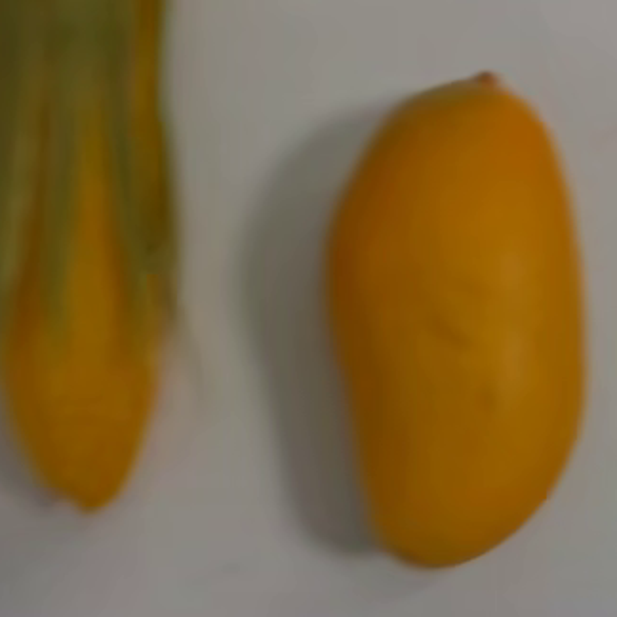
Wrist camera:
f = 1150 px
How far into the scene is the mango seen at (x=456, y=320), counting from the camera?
255 millimetres.
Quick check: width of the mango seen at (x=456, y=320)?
59 millimetres.
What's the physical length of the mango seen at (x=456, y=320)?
109 millimetres.
